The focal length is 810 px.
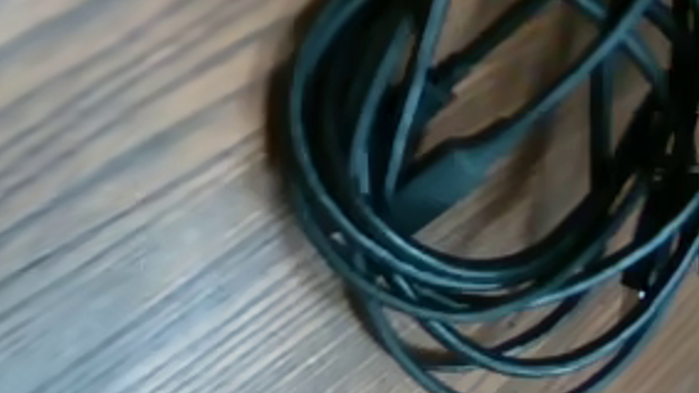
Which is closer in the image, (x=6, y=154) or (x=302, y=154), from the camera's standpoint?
(x=6, y=154)

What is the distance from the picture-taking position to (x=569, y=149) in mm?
239

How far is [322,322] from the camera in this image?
8.17 inches

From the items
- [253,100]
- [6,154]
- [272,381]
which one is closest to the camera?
[6,154]

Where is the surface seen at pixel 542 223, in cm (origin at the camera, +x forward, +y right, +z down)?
(24.4, 5.7, 0.8)

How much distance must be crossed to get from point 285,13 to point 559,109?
3.72 inches

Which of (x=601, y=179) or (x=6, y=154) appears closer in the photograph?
(x=6, y=154)

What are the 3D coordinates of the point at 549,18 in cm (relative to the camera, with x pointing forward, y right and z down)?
(21.7, 5.2, -4.6)

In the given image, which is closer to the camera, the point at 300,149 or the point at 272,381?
the point at 300,149

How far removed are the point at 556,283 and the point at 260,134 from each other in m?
0.089

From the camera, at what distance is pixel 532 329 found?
250mm

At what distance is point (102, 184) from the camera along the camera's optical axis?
0.162 meters

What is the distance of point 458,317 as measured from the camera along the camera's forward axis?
0.202 metres

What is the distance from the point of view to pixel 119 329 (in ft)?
0.573

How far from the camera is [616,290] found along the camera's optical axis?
278mm

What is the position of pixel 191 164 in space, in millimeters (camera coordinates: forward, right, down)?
(172, -34, -7)

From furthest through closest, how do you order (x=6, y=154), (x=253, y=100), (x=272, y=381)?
(x=272, y=381)
(x=253, y=100)
(x=6, y=154)

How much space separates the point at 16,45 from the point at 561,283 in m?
0.144

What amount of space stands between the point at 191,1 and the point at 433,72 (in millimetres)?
59

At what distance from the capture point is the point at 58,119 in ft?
0.499

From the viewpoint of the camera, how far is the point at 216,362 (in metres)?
0.192

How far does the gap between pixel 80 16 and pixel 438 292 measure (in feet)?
0.348
